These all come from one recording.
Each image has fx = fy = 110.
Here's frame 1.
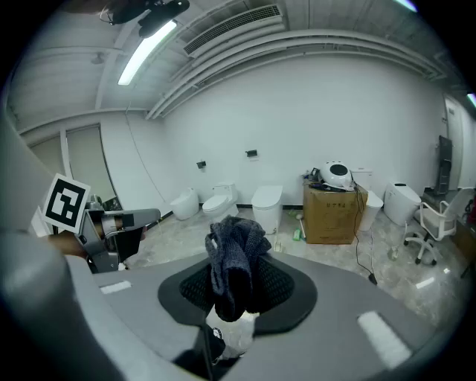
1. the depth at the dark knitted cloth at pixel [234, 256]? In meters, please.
about 0.08 metres
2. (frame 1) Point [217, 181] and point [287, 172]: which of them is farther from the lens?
point [217, 181]
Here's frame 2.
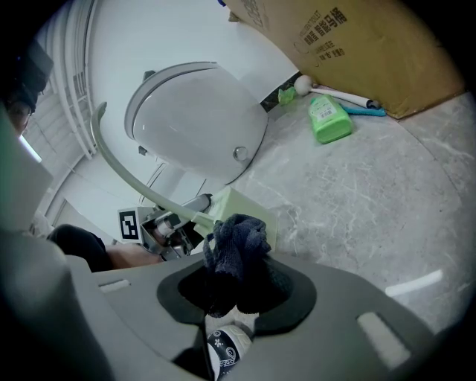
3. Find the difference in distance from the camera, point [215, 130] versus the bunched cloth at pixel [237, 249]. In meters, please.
about 0.28 metres
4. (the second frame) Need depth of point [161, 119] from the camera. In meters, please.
about 0.27 metres
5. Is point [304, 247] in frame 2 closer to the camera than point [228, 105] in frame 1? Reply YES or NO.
YES
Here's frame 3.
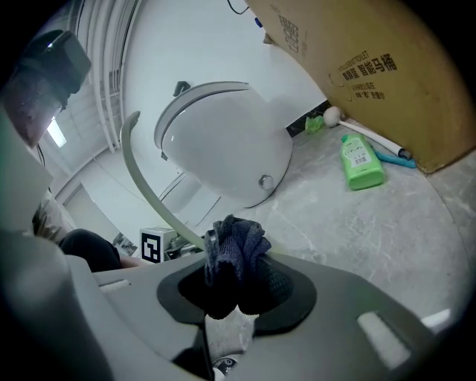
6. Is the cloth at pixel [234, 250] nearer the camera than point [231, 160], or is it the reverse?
the cloth at pixel [234, 250]
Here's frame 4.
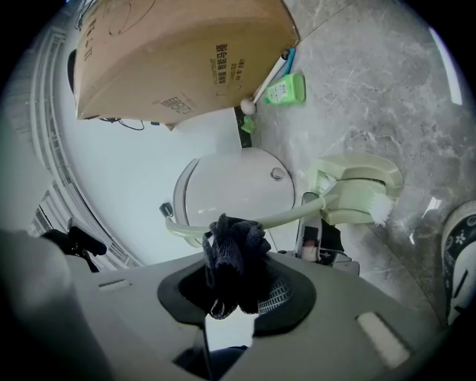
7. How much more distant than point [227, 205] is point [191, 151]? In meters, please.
about 0.58 metres
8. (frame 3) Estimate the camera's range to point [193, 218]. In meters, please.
about 1.01 metres
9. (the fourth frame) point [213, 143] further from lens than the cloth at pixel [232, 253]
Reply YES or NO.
YES
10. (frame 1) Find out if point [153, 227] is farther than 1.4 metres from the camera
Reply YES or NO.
YES
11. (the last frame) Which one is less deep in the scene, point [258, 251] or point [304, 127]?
point [258, 251]
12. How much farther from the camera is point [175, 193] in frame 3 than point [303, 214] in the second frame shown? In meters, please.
0.75 metres
